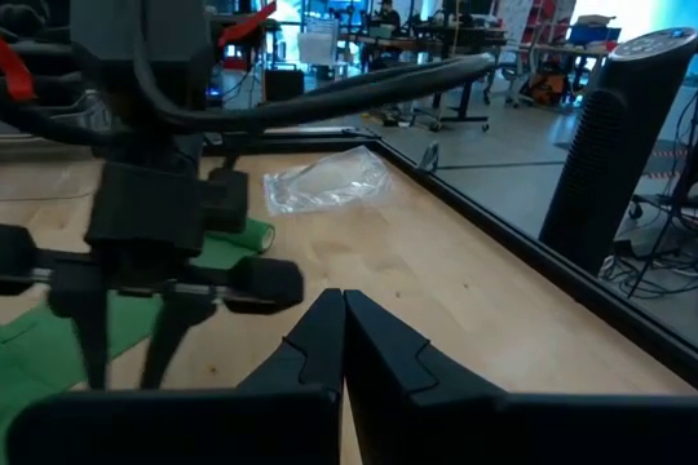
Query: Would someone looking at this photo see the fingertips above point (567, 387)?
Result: yes
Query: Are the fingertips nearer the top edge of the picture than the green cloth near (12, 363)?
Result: yes
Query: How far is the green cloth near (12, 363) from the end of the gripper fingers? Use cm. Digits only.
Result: 27.6
